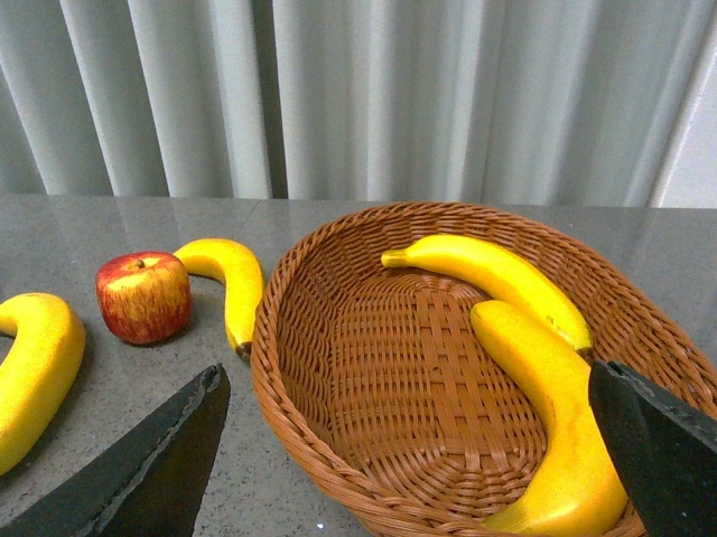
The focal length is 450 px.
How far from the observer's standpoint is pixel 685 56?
0.543 metres

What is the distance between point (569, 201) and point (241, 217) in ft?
1.558

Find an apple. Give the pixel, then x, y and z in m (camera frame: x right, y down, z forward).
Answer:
(141, 294), at (-0.163, 0.016, 0.331)

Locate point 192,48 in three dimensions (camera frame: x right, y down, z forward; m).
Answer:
(-0.221, -0.298, 0.583)

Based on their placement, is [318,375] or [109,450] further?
[318,375]

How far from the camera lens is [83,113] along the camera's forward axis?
24.65 inches

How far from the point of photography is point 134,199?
2.070ft

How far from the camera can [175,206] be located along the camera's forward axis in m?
0.613

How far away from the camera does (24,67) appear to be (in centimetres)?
57.4

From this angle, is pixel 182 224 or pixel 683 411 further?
pixel 182 224

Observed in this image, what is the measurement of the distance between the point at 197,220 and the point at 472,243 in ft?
1.167

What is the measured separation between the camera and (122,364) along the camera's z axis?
0.336 metres

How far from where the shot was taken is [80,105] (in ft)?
2.036

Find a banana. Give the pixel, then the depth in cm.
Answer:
(230, 280), 38.2 cm

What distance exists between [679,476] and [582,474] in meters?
0.140

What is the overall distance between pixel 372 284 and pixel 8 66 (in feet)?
1.840

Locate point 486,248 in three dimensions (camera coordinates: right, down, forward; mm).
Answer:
(112, -22, 395)

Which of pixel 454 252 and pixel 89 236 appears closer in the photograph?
pixel 454 252

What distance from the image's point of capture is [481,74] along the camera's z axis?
55.7 cm
